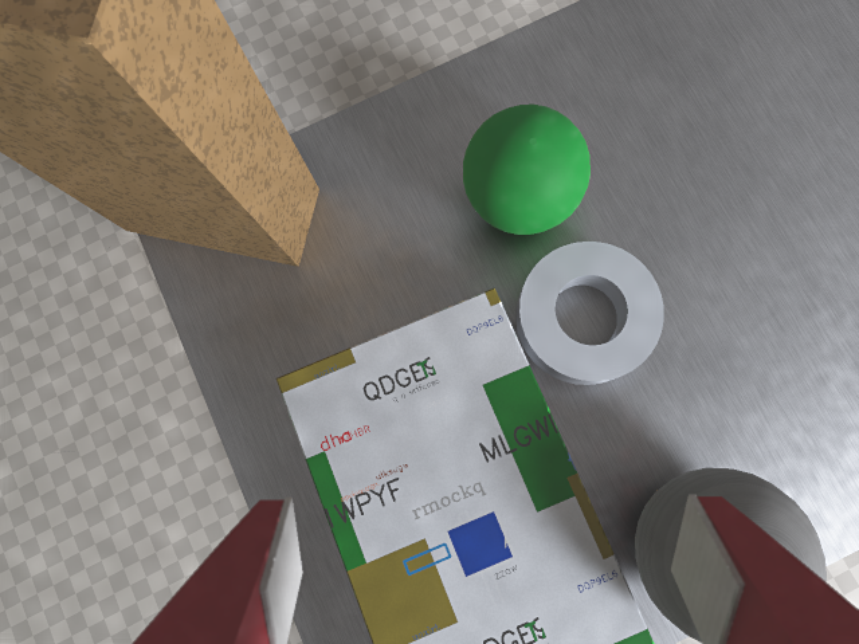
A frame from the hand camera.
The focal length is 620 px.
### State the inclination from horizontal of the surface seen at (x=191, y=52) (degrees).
about 90 deg

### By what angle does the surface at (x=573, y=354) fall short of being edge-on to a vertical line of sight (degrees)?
about 90 deg

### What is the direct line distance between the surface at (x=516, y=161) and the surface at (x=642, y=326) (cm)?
about 9.2 centimetres

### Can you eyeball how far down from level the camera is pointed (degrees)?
about 79 deg

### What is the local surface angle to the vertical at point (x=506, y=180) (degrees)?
about 52 deg

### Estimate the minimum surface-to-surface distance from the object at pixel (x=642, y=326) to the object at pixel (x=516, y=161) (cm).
about 1.0 centimetres

